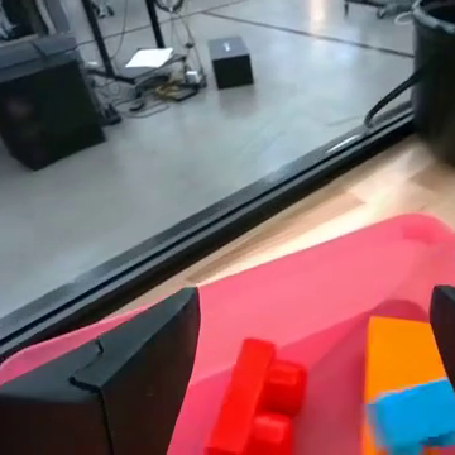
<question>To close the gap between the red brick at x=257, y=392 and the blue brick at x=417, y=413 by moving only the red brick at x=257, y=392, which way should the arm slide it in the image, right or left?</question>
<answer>Right</answer>
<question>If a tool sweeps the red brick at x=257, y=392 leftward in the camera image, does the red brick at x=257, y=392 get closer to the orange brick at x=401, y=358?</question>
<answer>No</answer>
